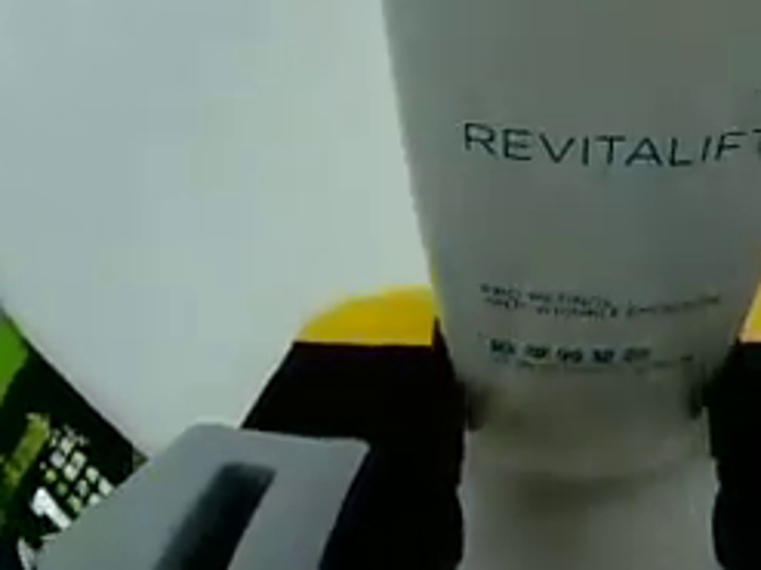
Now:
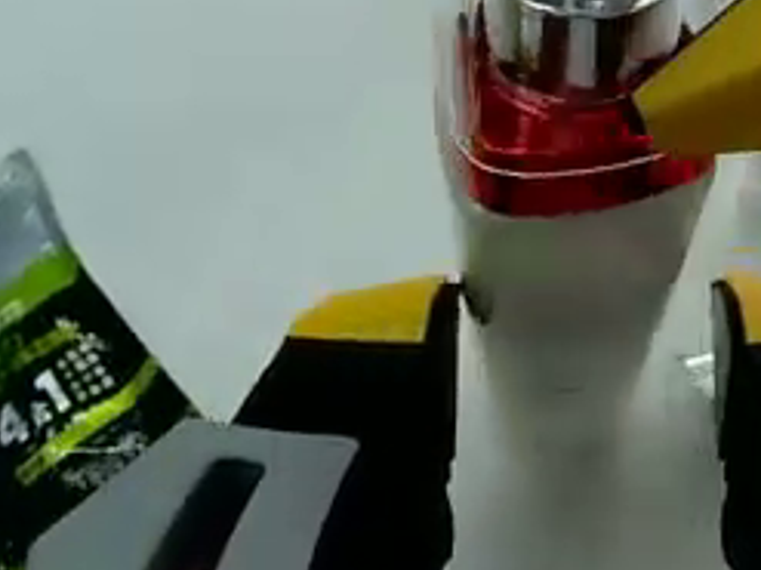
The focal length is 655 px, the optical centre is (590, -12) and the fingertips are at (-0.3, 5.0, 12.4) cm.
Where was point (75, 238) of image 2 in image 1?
[10, 298]
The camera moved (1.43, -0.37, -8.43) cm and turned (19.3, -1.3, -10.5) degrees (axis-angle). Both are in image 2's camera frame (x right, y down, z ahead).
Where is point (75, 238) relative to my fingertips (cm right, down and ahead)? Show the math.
Same point in image 1: (10, 298)
Lens distortion: too large to triangulate
Estimated depth ≈ 16.9 cm
Right of the camera ≈ -18.7 cm
Down from the camera ≈ 9.1 cm
From the fingertips = (right, down, depth) - fingertips = (-18.7, 9.1, 16.9) - (-0.3, 5.0, 12.4) = (-18.4, 4.1, 4.5) cm
Between the fingers? no
